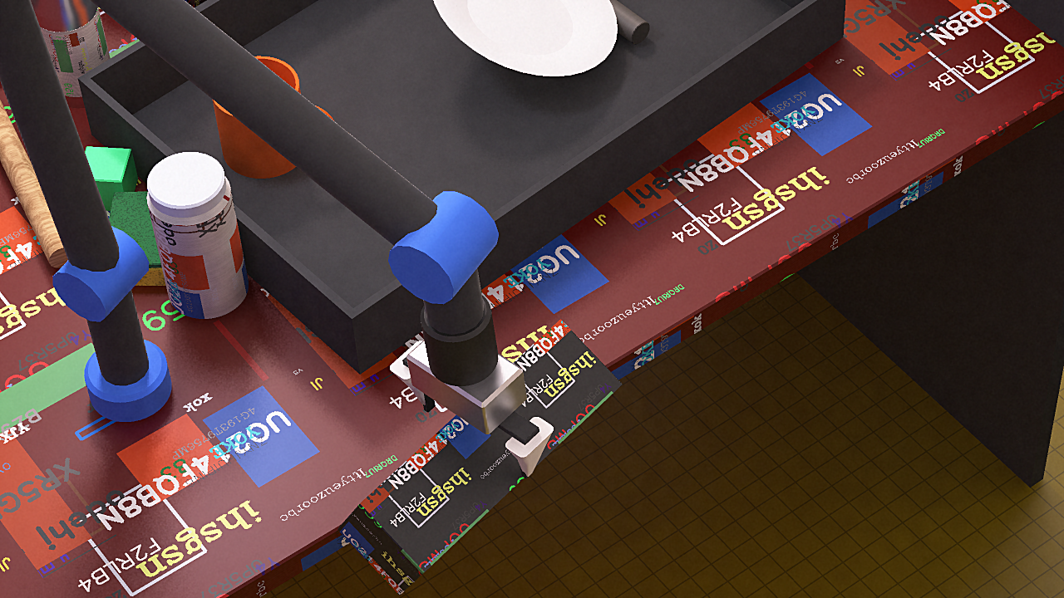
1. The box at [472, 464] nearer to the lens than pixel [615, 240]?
Yes
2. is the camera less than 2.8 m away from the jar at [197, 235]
Yes
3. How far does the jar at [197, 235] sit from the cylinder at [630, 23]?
0.51 m
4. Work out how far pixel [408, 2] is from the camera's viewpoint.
2.54 m
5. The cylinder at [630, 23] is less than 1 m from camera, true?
No
